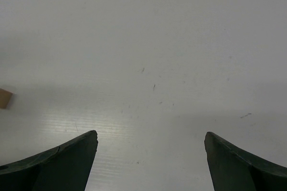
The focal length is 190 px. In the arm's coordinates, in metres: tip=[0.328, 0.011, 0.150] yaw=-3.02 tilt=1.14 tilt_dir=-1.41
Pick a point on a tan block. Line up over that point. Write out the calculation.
Tan block: at (5, 99)
Where the gripper would land: (162, 148)
Gap right in the picture ≈ -0.265 m
Gap up in the picture ≈ 0.081 m
Picture right, in the arm's axes = (cos(yaw), sin(yaw)) = (cos(-3.02), sin(-3.02)) = (-0.993, -0.121)
Picture up, in the arm's axes = (-sin(yaw), cos(yaw)) = (0.121, -0.993)
Move = gap right × picture right + gap up × picture up = -0.265 × (-0.993, -0.121) + 0.081 × (0.121, -0.993) = (0.273, -0.048) m
Goal = tip + move = (0.328, 0.011) + (0.273, -0.048) = (0.601, -0.037) m
Length of the move = √(0.273² + (-0.048)²) = 0.277 m
Lined up before the move (within 0.02 m)? 0.277 ≥ 0.02, so no
